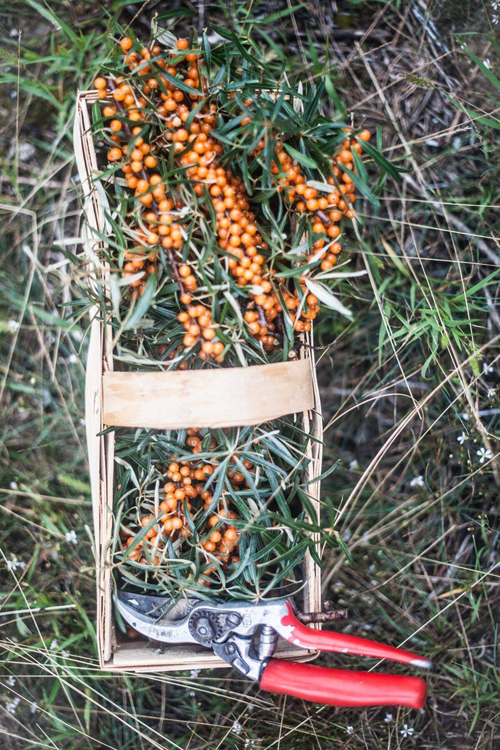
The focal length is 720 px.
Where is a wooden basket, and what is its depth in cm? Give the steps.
Pixel: (168, 415)
Edges: (91, 91), (213, 667)
Apparent size = √((213 - 91)² + (667 - 91)²) = 589 px
Actual size ≈ 36.8 cm
Depth = focal length · actual size / apparent size = 720 · 36.8 / 589 = 45.0 cm
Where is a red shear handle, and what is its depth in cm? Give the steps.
Pixel: (341, 686)
Edges: (263, 676), (425, 694)
Apparent size = √((425 - 263)² + (694 - 676)²) = 163 px
Actual size ≈ 10.6 cm
Depth = focal length · actual size / apparent size = 720 · 10.6 / 163 = 46.8 cm
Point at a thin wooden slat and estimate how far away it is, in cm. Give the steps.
Pixel: (208, 395)
Edges: (103, 403), (313, 389)
Apparent size = √((313 - 103)² + (403 - 389)²) = 210 px
Actual size ≈ 12.3 cm
Depth = focal length · actual size / apparent size = 720 · 12.3 / 210 = 42.2 cm
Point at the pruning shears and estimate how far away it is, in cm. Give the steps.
Pixel: (260, 641)
Edges: (116, 600), (424, 694)
Apparent size = √((424 - 116)² + (694 - 600)²) = 322 px
Actual size ≈ 21.2 cm
Depth = focal length · actual size / apparent size = 720 · 21.2 / 322 = 47.4 cm
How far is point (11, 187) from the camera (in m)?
0.59
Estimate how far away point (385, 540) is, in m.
0.58
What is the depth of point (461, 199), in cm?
57.0
